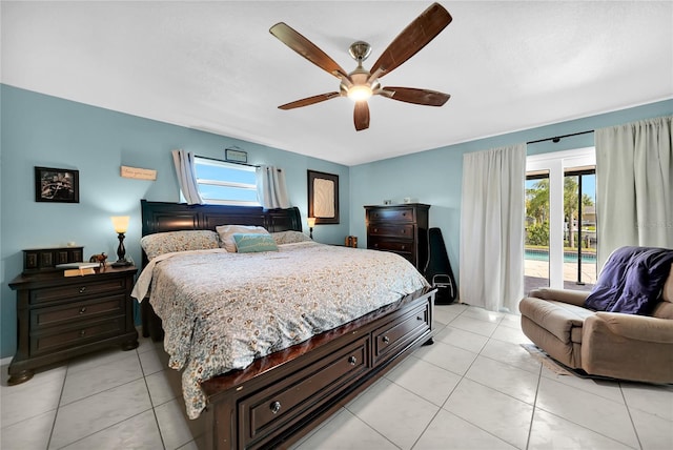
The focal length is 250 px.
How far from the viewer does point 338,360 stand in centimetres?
165

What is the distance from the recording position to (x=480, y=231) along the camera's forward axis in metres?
3.68

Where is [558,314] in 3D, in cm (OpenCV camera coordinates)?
(191, 77, 215)

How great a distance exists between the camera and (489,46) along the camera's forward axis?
1.78 meters

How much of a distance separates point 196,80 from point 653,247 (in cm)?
443

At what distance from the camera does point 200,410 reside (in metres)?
1.16

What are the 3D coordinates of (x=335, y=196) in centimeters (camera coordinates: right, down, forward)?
(-1, -61, 525)

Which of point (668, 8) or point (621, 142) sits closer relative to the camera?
point (668, 8)

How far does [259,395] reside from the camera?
1.25 metres

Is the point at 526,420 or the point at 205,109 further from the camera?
the point at 205,109

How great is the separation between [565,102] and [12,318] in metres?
5.78

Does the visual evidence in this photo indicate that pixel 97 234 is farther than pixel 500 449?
Yes

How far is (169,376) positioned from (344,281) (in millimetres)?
1652

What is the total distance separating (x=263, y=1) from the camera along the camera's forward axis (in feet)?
4.69

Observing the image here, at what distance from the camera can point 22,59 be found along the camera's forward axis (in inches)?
75.8

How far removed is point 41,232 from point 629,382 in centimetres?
524

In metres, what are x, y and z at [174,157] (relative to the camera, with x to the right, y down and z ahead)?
(-2.03, -0.85, 3.12)

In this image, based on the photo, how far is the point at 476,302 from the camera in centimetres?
374

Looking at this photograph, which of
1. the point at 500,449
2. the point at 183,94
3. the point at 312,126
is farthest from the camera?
the point at 312,126

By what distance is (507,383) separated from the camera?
6.47 ft

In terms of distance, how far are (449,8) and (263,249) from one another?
269 cm

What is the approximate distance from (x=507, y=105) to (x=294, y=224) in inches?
130

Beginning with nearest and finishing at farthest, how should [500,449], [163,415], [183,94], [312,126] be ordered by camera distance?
1. [500,449]
2. [163,415]
3. [183,94]
4. [312,126]
